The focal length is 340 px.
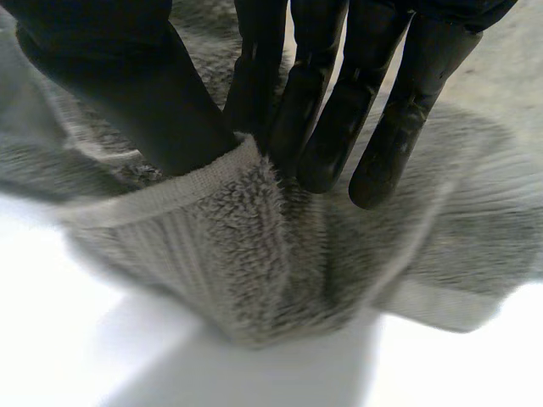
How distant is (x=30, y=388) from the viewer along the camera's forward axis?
0.221 m

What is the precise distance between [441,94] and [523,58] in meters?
0.118

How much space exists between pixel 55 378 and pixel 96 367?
0.083 feet

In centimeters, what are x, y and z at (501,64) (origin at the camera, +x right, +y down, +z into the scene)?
(36.8, -21.6, 52.2)

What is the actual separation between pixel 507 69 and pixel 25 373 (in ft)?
2.287

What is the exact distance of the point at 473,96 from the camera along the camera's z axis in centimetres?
55.0

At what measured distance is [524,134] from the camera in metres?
0.528

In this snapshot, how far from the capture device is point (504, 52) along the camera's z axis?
0.518m

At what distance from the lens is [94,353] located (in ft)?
0.808

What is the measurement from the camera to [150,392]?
0.235 m

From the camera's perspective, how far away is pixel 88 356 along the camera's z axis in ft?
0.799

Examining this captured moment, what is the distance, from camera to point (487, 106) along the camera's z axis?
54.4 cm

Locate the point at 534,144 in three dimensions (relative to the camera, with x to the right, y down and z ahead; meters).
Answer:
(0.420, -0.089, 0.524)

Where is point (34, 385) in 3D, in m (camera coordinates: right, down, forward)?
(-0.158, 0.125, 0.224)

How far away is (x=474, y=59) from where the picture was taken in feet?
1.767

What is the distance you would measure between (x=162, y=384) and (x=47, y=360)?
83 millimetres
